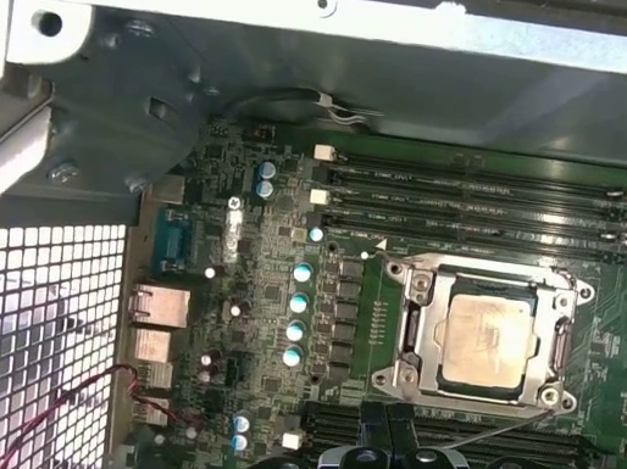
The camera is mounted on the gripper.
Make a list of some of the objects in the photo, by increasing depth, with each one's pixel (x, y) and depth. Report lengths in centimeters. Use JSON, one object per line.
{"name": "blue capacitor", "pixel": [267, 171], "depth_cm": 22.8}
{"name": "blue capacitor", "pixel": [264, 189], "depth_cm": 22.8}
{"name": "blue capacitor", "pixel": [316, 234], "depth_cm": 22.9}
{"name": "blue capacitor", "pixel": [303, 272], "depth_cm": 22.9}
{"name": "silver CPU processor", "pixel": [480, 335], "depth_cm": 23.0}
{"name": "blue capacitor", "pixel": [299, 302], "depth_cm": 23.0}
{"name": "blue capacitor", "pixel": [295, 329], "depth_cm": 23.0}
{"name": "blue capacitor", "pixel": [292, 357], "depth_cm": 23.1}
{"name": "blue capacitor", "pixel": [239, 442], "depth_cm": 23.4}
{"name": "blue capacitor", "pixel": [240, 423], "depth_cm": 23.4}

